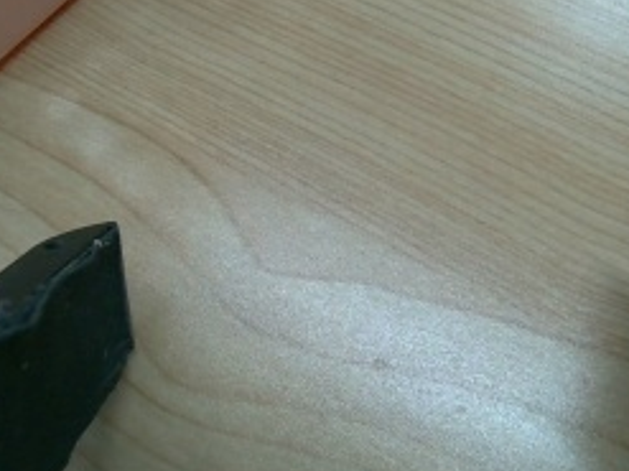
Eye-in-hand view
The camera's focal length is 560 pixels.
distance camera the point at <434, 380>
No need to be exact. Use a full sentence.
Answer:
The distance from the camera to the point at <434, 380> is 95 mm.
Which one's further back, the point at <607, 372> or the point at <617, 52>? Use a full sentence.
Answer:
Ranking the point at <607, 372> and the point at <617, 52> by depth, the farther comes out as the point at <617, 52>.
How far does the camera sit from the point at <380, 263>? No need to be exact. Use a full sentence.
Answer:
Looking through the camera, the point at <380, 263> is about 104 mm away.
